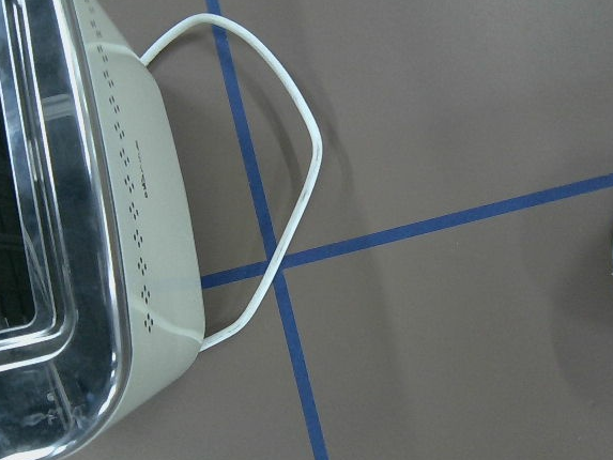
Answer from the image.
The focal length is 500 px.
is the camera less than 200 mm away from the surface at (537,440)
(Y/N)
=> N
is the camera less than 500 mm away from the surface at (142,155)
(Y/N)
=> Y
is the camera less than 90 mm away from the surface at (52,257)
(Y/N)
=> N
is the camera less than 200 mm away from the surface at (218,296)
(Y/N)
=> N
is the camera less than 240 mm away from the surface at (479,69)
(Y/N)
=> N
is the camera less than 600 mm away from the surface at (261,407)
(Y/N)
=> Y
